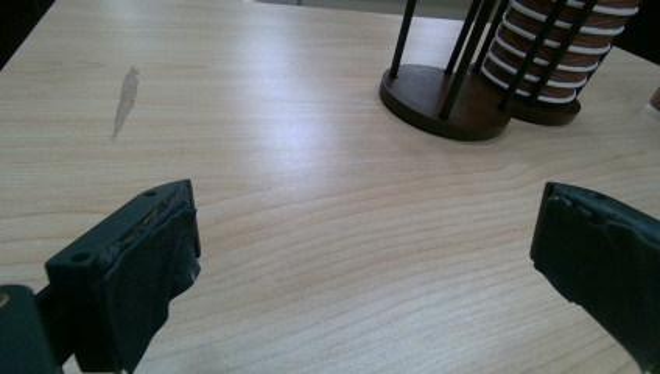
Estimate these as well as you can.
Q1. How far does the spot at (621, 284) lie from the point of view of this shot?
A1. 66 mm.

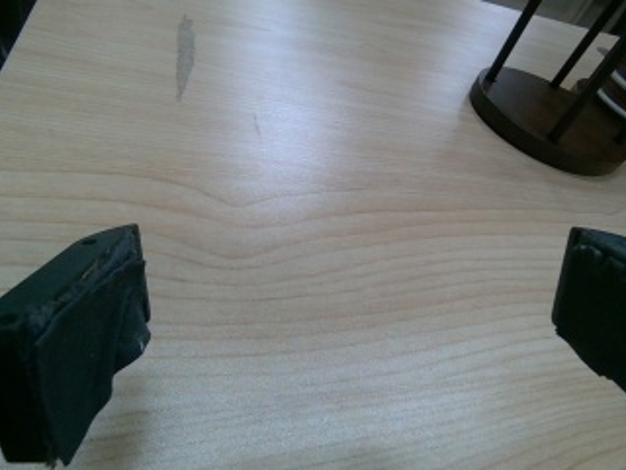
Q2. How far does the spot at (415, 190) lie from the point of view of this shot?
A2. 200 mm.

